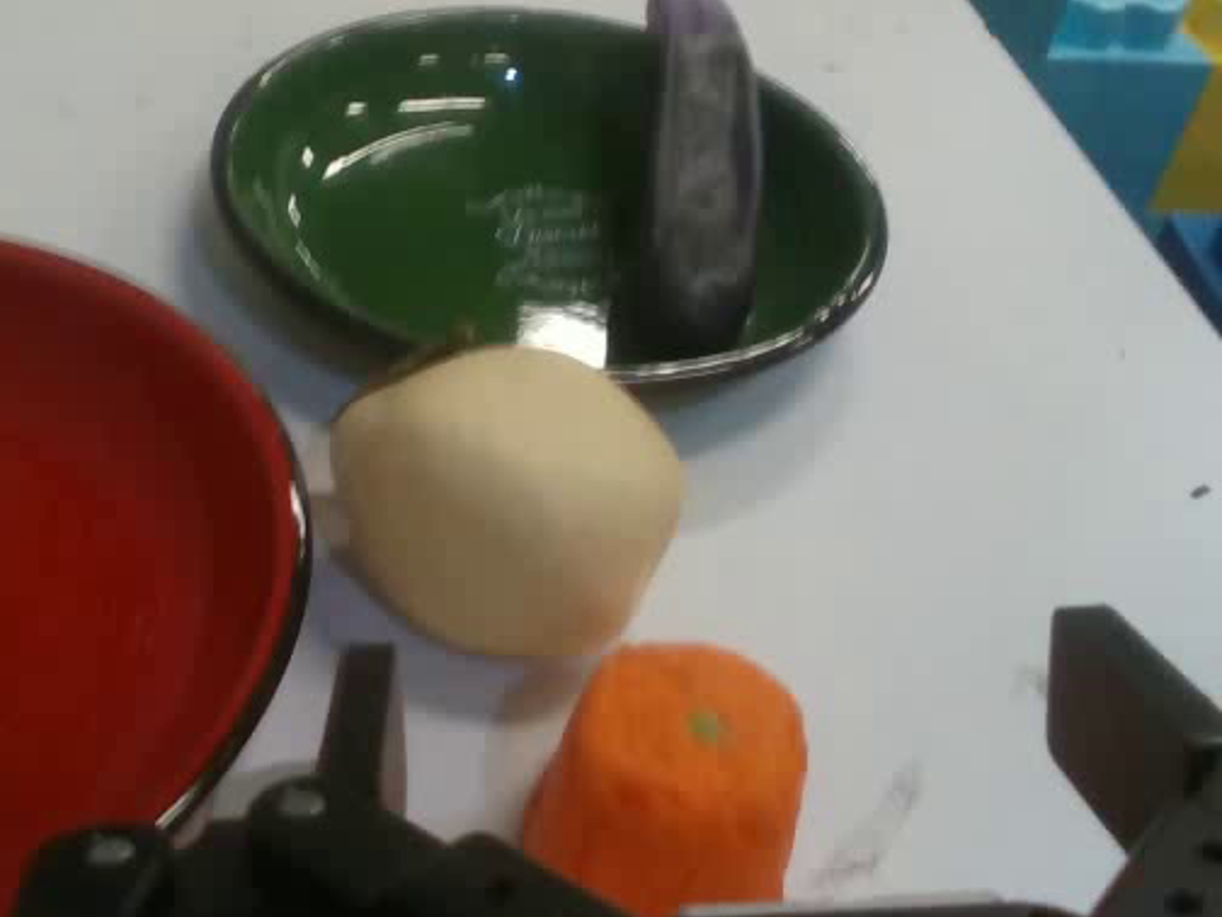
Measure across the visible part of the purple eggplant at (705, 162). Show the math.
True size ≈ 3.5 cm
Opposite edges: (651, 158), (760, 166)
Size in the image = √((760 - 651)² + (166 - 158)²) = 109 px
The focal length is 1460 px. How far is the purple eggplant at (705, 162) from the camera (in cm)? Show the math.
Depth = focal length × true size / size in the image = 1460 × 3.5 / 109 = 46.9 cm
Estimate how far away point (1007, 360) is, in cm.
48.8
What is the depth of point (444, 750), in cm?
35.0
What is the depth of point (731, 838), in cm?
28.9
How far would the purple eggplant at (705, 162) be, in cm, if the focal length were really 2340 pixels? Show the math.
Depth = focal length × true size / size in the image = 2340 × 3.5 / 109 = 75.1 cm
